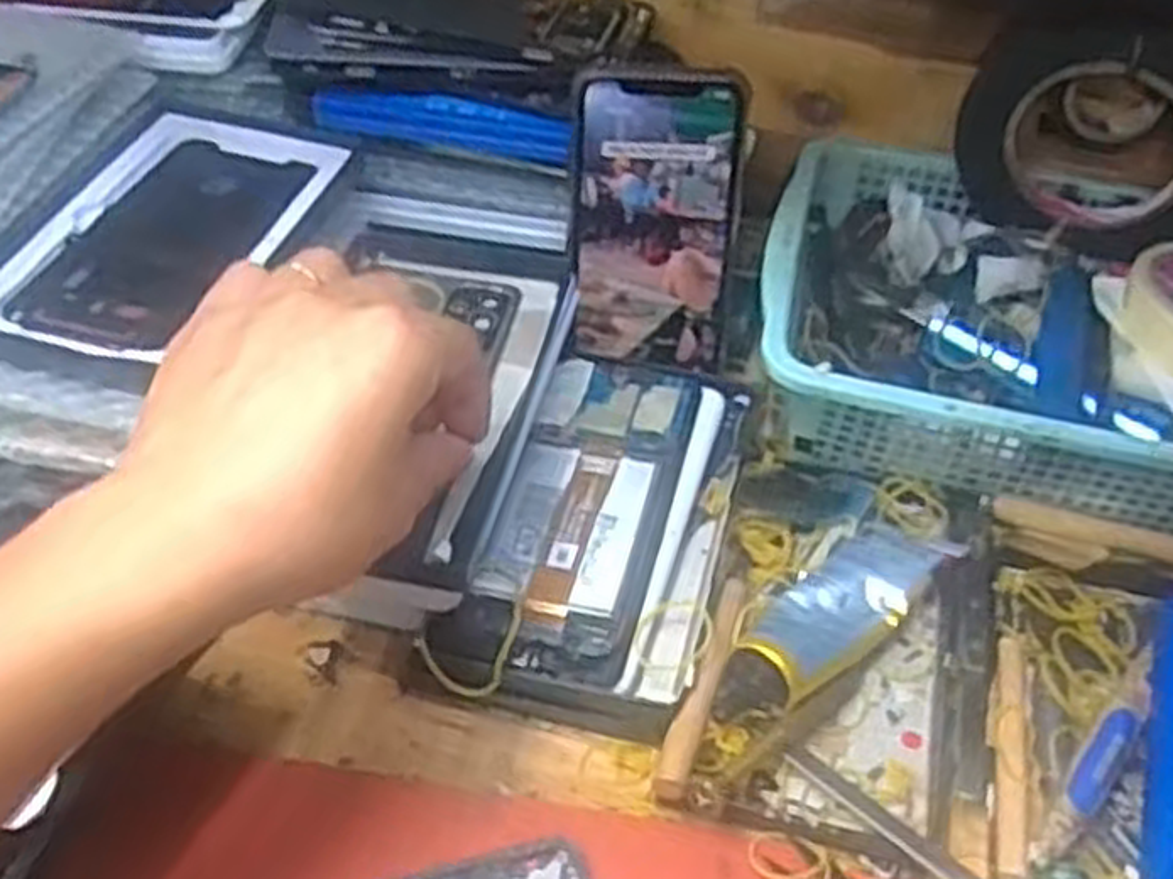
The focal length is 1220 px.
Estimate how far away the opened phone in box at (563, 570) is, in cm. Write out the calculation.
Opposite edges: (628, 364), (539, 714)
Actual span ≈ 14.6 cm
Span in the image = √((628 − 539)² + (714 − 364)²) = 361 px
Depth = focal length × actual span ÷ span in the image = 1220 × 14.6 ÷ 361 = 49.3 cm
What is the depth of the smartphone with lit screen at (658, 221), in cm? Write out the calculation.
Opposite edges: (664, 70), (654, 366)
Actual span ≈ 13.3 cm
Span in the image = √((664 − 654)² + (366 − 70)²) = 296 px
Depth = focal length × actual span ÷ span in the image = 1220 × 13.3 ÷ 296 = 54.8 cm
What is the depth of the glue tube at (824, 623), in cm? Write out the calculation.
Opposite edges: (716, 717), (944, 542)
Actual span ≈ 11.1 cm
Span in the image = √((944 − 716)² + (717 − 542)²) = 287 px
Depth = focal length × actual span ÷ span in the image = 1220 × 11.1 ÷ 287 = 47.2 cm
